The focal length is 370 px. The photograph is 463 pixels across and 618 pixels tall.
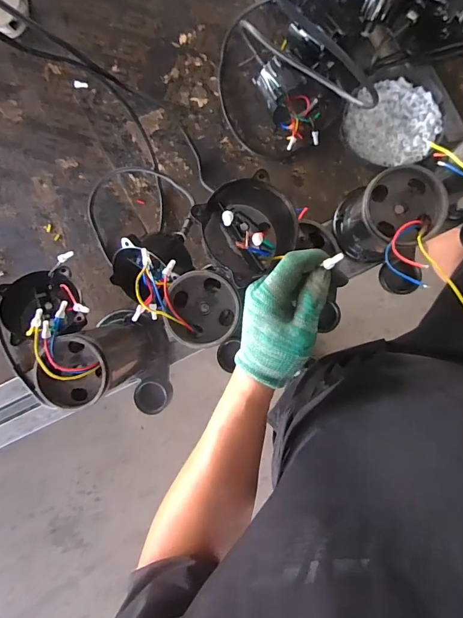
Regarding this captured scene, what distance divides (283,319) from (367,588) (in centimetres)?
19.4

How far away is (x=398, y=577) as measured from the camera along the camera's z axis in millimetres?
200

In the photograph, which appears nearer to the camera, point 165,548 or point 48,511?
point 165,548

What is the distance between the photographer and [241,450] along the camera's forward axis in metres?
0.385

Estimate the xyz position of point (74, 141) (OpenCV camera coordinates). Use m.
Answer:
(-0.266, -0.287, 0.633)

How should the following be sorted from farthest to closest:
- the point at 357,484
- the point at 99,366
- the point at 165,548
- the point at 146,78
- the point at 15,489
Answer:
1. the point at 15,489
2. the point at 146,78
3. the point at 99,366
4. the point at 165,548
5. the point at 357,484

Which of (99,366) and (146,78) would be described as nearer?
(99,366)

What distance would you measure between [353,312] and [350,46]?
3.044ft

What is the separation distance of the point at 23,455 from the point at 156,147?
1345mm

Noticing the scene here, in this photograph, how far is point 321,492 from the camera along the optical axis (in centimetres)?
26.7

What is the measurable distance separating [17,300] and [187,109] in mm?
395

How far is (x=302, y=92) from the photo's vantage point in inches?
21.13

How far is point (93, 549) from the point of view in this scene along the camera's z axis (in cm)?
157.7

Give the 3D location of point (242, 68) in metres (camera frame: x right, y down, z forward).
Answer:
(0.019, -0.395, 0.583)

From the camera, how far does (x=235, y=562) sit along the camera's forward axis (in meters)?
0.261

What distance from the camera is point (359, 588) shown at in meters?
0.204

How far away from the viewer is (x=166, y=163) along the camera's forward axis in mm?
617

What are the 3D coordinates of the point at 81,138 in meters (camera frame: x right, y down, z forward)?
(-0.252, -0.291, 0.628)

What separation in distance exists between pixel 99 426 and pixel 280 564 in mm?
1341

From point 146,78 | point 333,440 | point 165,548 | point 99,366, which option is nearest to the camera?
point 333,440

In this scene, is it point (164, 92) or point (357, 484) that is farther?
point (164, 92)

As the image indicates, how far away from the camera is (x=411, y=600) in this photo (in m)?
0.189

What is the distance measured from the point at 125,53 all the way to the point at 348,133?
38.8 cm
